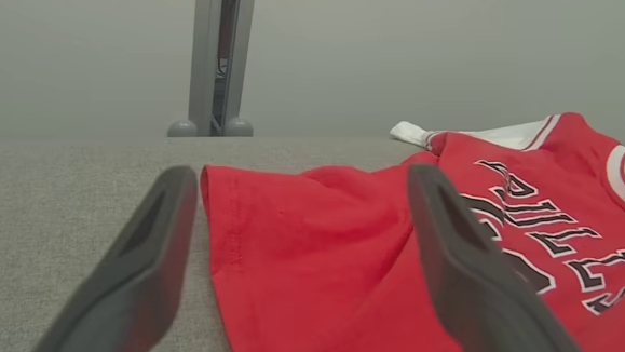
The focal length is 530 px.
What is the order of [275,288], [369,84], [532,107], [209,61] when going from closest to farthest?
[275,288] < [209,61] < [369,84] < [532,107]

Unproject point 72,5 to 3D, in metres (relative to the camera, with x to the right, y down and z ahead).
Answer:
(-0.271, -0.192, 0.581)

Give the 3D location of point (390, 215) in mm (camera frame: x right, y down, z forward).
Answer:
(47, 24, 327)

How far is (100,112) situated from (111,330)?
0.64 m

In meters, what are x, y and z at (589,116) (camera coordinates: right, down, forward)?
(0.469, -0.102, 0.886)

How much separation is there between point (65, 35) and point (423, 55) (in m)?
0.47

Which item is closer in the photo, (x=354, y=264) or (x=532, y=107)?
(x=354, y=264)

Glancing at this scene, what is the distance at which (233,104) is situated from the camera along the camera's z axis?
72.1cm

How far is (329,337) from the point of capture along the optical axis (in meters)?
0.24

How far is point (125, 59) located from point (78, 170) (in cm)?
32.3

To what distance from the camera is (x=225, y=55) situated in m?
0.68

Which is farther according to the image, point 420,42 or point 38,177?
point 420,42

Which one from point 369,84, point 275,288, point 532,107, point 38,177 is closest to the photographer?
point 275,288

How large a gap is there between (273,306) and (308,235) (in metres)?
0.05

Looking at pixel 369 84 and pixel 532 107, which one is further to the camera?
pixel 532 107

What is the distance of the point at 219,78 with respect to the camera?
2.289 feet

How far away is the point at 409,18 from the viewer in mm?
712

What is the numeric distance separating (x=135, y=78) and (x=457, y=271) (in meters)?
0.63

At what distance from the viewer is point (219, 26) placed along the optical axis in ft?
2.13

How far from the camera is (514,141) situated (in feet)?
1.66

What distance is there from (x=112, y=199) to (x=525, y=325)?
11.46 inches

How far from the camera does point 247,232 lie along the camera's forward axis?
0.28m

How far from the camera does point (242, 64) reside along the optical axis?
2.265 ft
